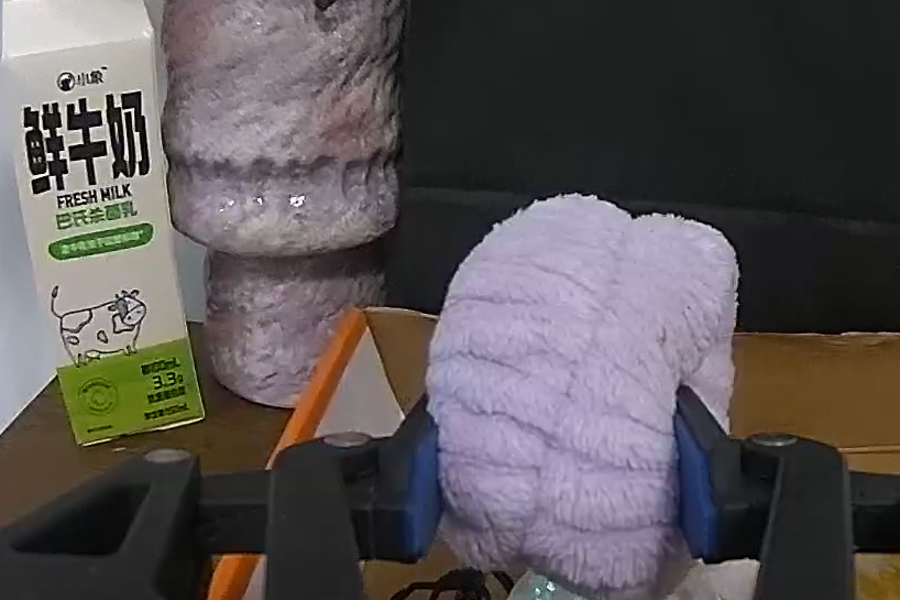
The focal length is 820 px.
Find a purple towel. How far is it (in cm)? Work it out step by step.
Location: (575, 320)
Opposite edges: (430, 353), (671, 417)
Size in the image = √((671 - 430)² + (417 - 353)²) = 249 px
Real size ≈ 4.1 cm
Depth = focal length · real size / size in the image = 820 · 4.1 / 249 = 13.5 cm
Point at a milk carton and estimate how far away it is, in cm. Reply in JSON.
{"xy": [80, 52], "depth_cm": 30.9}
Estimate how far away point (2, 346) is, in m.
0.533
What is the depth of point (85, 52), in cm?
31.0
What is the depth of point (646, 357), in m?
0.134
